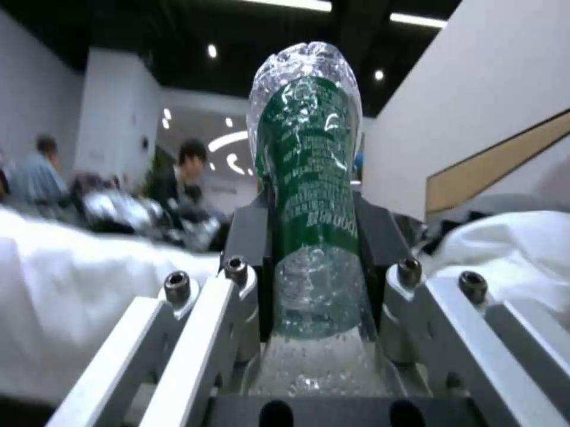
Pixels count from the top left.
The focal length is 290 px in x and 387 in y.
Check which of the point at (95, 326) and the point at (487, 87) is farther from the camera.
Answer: the point at (487, 87)
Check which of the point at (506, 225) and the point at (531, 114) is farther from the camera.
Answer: the point at (531, 114)
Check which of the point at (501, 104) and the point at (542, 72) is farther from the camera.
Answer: the point at (501, 104)
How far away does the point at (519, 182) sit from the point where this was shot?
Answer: roughly 1.26 meters
